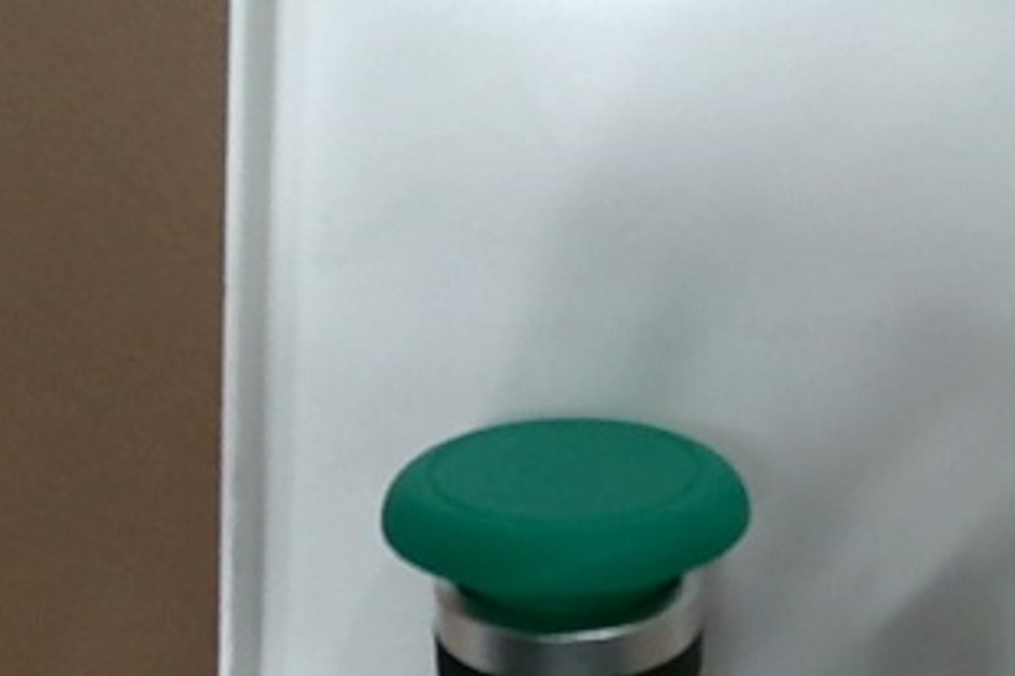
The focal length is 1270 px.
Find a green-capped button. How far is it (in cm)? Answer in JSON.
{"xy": [566, 524], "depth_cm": 13.8}
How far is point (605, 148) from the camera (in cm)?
21.6
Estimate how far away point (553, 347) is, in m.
0.226
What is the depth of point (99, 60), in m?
0.218
